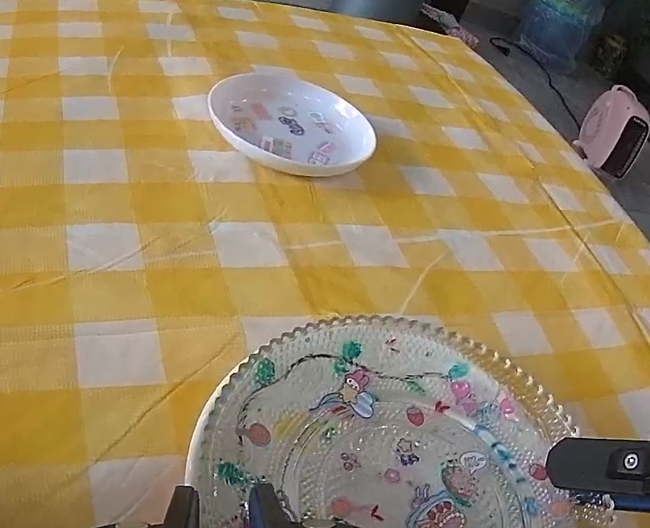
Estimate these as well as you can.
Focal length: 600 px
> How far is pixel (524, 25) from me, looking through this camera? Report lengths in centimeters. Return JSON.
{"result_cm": 215.4}
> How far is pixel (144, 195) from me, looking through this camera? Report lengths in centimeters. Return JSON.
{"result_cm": 26.7}
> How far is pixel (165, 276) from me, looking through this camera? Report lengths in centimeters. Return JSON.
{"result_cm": 23.7}
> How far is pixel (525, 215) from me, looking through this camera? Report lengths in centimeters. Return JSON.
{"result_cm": 37.3}
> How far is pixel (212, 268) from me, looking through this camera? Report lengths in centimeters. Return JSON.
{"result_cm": 24.8}
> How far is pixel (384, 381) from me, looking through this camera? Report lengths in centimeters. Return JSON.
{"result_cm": 21.4}
